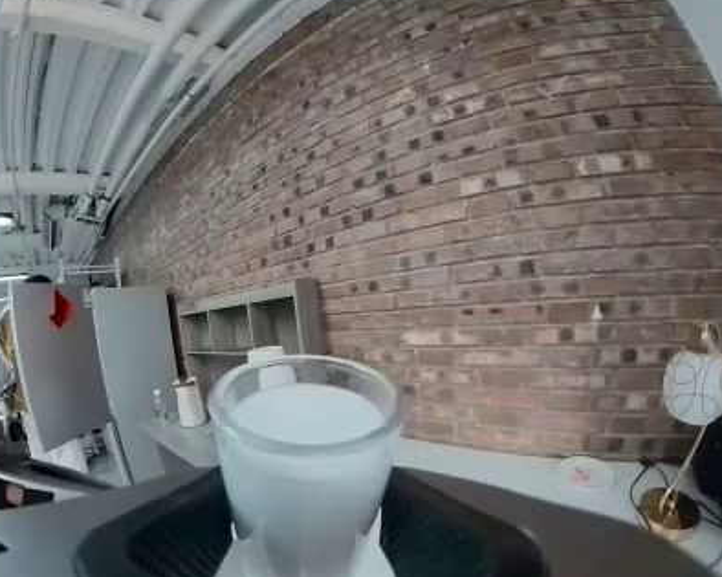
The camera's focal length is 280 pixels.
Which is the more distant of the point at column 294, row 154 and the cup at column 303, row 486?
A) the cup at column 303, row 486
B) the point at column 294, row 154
B
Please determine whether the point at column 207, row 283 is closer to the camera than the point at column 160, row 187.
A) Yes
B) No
A
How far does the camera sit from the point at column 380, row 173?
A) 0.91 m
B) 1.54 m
A
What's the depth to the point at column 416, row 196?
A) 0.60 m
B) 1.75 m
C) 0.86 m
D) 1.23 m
C
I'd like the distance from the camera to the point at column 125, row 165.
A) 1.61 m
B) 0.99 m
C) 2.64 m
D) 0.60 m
A
